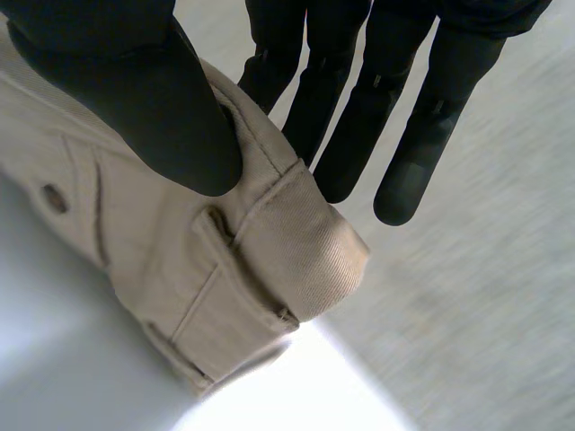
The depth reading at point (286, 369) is 42.3 centimeters.
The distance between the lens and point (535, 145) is 50.7 centimeters.
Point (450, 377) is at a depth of 55.1 centimeters.
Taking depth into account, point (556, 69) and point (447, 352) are 44.4 centimeters apart.
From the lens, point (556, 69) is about 49.3 centimeters away.
